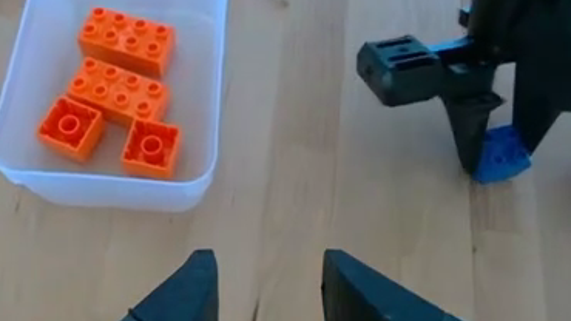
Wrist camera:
- Can you tell how much farther the camera is from the spot at (403, 173) than from the spot at (366, 275) (mm)? Return JSON.
- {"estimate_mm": 272}
- Find the depth of the spot at (264, 286). I need it in mm. Return JSON.
- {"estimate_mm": 313}
- How far off is the spot at (547, 164) from whoever took this picture (mm)? Return JSON.
- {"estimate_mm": 387}
- The spot at (199, 289) closer than the spot at (445, 298)? Return JSON.
- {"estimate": true}
- The spot at (90, 104) is how far from the camera (mm)? Return JSON.
- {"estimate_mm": 330}
- The spot at (199, 289) is how far from the spot at (90, 104) (mm)? Return JSON.
- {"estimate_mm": 280}
- What's the length of the vector from the spot at (547, 164) to the spot at (403, 173) (mm)? Return JSON.
- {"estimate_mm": 108}
